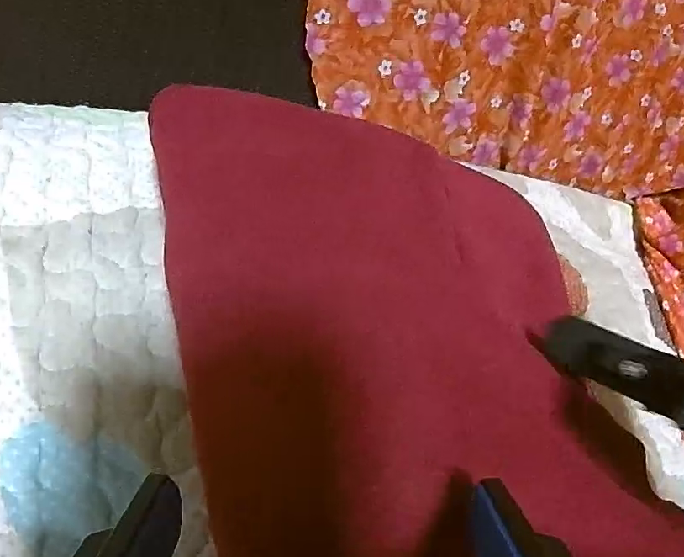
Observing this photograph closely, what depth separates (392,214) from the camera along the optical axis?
0.206m

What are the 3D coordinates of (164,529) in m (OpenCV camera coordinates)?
(-0.036, 0.050, 0.092)

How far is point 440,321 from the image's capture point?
181mm

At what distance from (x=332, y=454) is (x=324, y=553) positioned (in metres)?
0.028

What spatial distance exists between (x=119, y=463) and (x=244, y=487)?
5.8 centimetres

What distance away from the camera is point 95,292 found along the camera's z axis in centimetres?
19.8

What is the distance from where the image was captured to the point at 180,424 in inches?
6.89

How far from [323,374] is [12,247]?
0.495ft

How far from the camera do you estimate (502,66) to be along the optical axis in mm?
399

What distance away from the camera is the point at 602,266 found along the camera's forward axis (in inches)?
16.51

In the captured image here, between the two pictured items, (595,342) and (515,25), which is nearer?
(595,342)

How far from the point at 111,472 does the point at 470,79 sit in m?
0.385

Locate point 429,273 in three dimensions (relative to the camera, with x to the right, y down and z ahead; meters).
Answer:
(0.033, -0.002, 0.195)

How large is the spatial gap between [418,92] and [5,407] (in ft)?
1.196

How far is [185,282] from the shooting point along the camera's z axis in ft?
0.534

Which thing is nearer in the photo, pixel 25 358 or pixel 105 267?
pixel 25 358

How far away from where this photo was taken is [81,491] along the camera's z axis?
14.6cm

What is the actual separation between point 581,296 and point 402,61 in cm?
22.2

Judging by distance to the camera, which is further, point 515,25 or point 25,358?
point 515,25

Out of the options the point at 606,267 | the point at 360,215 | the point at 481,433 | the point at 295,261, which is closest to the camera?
the point at 481,433

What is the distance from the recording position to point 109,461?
0.157m

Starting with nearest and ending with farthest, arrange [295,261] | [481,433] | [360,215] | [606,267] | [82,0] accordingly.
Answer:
1. [481,433]
2. [295,261]
3. [360,215]
4. [82,0]
5. [606,267]

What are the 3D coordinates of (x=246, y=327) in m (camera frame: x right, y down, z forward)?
(-0.029, 0.015, 0.157)
